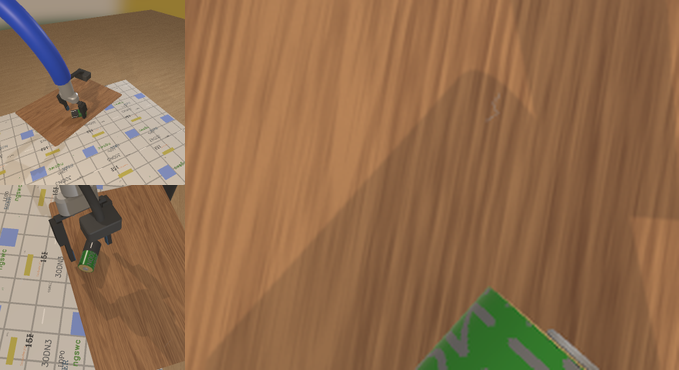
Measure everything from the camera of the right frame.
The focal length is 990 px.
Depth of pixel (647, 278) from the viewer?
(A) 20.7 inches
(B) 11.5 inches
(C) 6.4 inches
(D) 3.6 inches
(C) 6.4 inches
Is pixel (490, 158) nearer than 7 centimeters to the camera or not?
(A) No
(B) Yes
(A) No
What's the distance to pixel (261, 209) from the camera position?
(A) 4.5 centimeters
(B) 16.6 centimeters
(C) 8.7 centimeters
(B) 16.6 centimeters
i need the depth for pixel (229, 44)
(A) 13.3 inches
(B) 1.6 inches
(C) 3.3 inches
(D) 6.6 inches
(D) 6.6 inches
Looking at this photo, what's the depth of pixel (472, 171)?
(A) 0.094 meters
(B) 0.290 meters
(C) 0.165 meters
(C) 0.165 meters
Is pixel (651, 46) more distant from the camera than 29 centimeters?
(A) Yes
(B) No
(B) No
